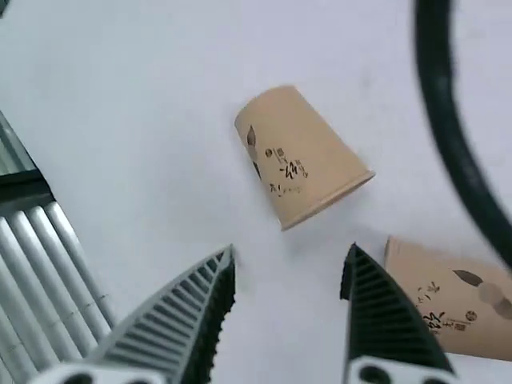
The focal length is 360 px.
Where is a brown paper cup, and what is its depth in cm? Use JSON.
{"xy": [306, 168], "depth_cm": 22.4}
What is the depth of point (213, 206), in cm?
32.1
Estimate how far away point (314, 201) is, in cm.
21.7
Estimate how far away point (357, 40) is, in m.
0.24
